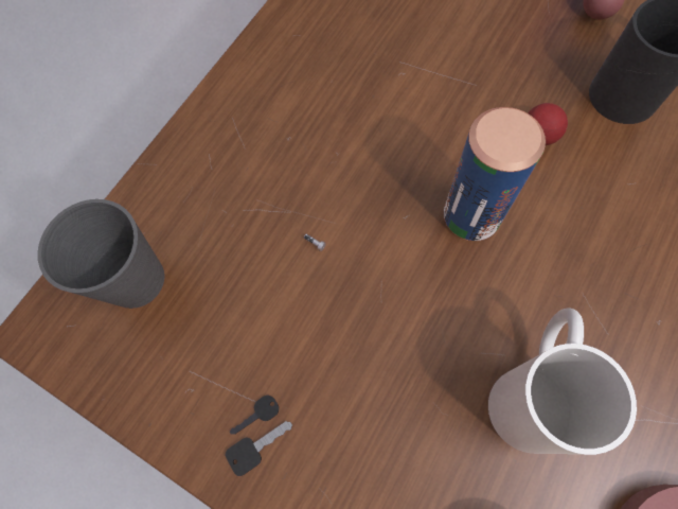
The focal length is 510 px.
Operator: For this photo, is the key at (260, 413) or the can at (492, 171) closer to the camera? Tell me briefly.
Robot: The can sits closer.
Operator: For this photo, is pixel (580, 437) or the cup at (100, 253) closer to the camera? Tell me briefly.
Robot: Pixel (580, 437) sits closer.
Operator: For this photo, is pixel (609, 420) or the ball at (550, 121) closer to the camera? Tell me briefly.
Robot: Pixel (609, 420) sits closer.
Operator: For this photo, is pixel (328, 84) or pixel (628, 51) closer to the camera? Tell me briefly.
Robot: Pixel (628, 51) sits closer.
Operator: What's the depth of pixel (549, 202) in this frame? Report lengths in centimeters. Roughly is fine. Tell me briefly.
Robot: That's 49 cm.
